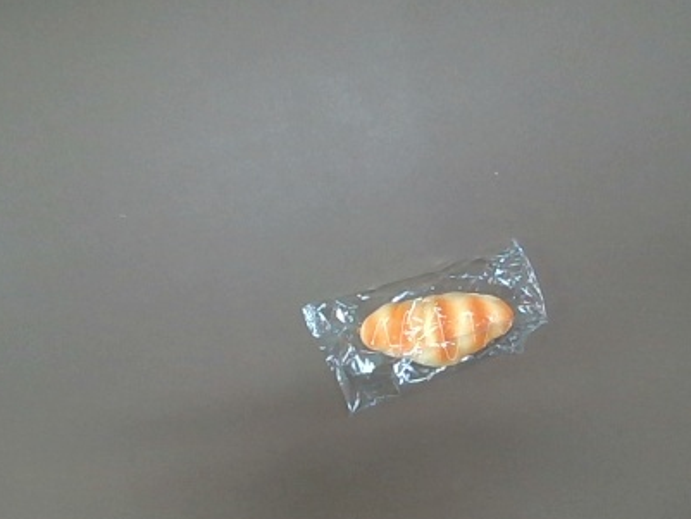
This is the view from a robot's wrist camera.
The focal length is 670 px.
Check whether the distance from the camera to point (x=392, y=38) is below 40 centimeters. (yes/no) No
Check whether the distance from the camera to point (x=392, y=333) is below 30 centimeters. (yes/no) No
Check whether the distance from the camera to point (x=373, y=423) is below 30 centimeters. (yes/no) No
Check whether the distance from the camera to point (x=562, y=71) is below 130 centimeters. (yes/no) Yes
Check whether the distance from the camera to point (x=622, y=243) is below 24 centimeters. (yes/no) No
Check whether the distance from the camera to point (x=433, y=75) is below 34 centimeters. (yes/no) No
